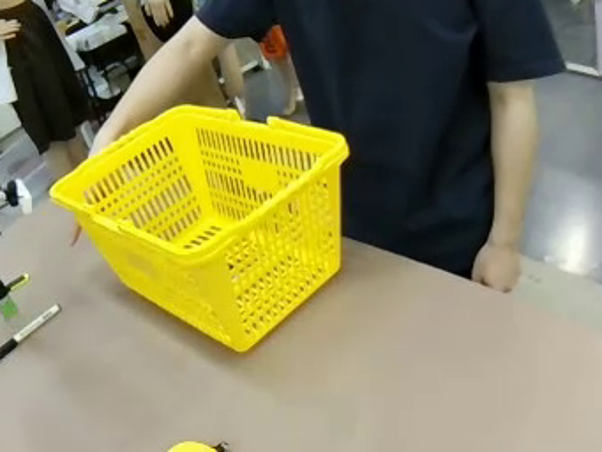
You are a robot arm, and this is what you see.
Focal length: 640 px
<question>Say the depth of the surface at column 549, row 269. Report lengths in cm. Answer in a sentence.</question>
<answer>It's roughly 213.2 cm from the lens.</answer>
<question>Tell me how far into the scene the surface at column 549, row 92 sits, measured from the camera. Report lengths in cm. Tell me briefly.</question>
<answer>Approximately 320.8 cm.</answer>
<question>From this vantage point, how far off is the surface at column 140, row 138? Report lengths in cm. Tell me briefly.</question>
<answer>91.9 cm, roughly.</answer>
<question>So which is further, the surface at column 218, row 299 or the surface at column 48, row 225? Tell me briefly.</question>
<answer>Looks like the surface at column 48, row 225.</answer>
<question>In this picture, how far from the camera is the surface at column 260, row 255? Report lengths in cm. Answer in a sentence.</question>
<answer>The surface at column 260, row 255 sits about 70.2 cm away.</answer>
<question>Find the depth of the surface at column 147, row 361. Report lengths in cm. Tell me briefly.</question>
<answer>79.3 cm or so.</answer>
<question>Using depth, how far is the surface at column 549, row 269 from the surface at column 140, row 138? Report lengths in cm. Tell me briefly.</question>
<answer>Roughly 166.4 cm.</answer>
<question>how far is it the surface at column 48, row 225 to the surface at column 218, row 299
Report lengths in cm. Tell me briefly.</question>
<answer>Around 62.7 cm.</answer>
